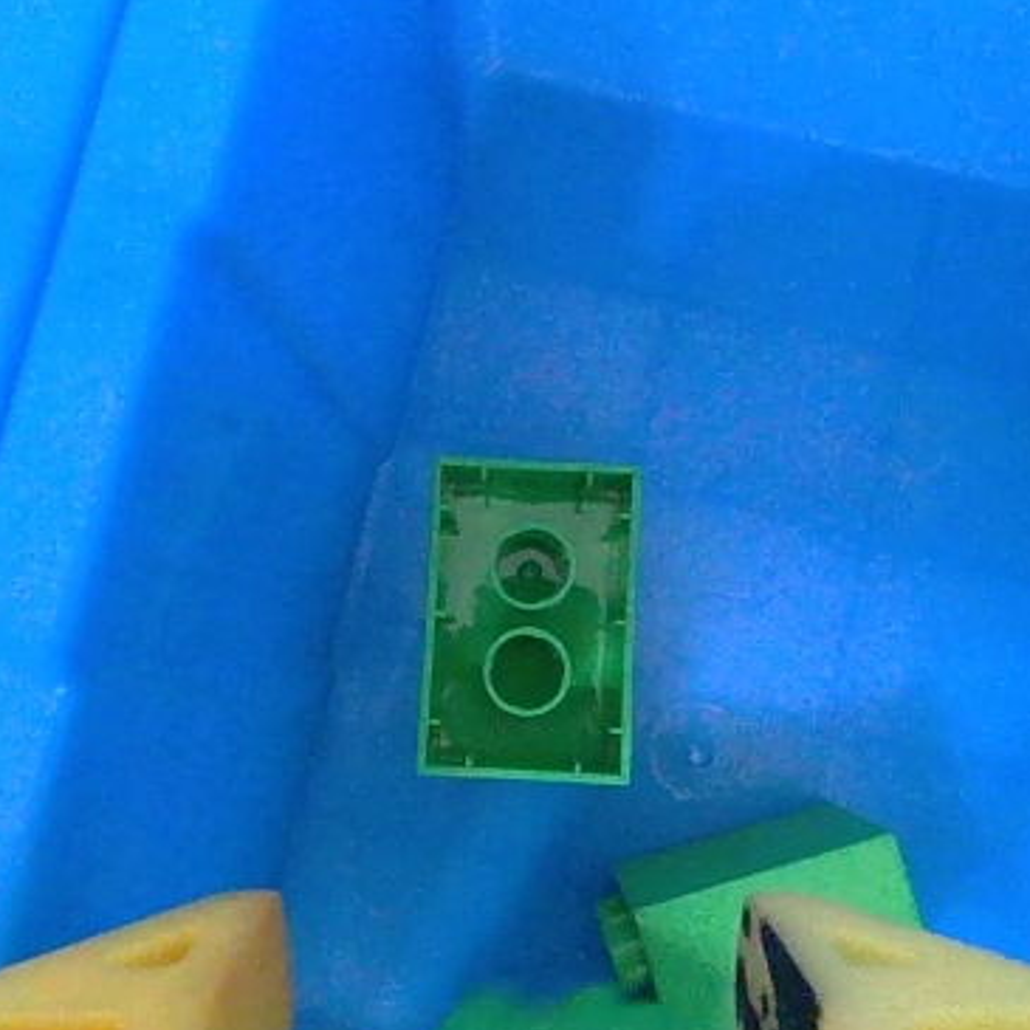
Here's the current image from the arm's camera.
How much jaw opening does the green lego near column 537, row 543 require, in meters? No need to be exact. 0.03
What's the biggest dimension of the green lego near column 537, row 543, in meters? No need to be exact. 0.05
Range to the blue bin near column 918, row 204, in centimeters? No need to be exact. 19
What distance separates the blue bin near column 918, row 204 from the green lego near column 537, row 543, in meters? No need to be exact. 0.09
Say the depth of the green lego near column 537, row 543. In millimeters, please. 171
